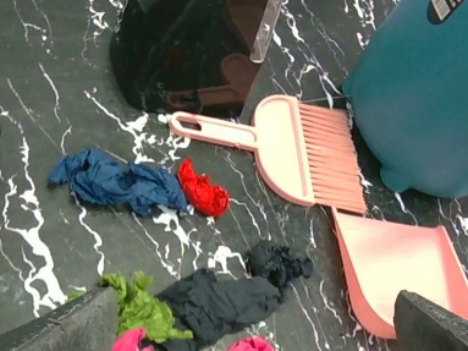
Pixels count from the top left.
Input: Suppose a grasp at the current spot misses the pink plastic dustpan. Seen from the camera, which side of the empty grasp is the pink plastic dustpan on, right or left?
Output: right
Input: From the camera's view, which way, right or left, would the gripper need to slide to meet the pink plastic dustpan?
Output: right
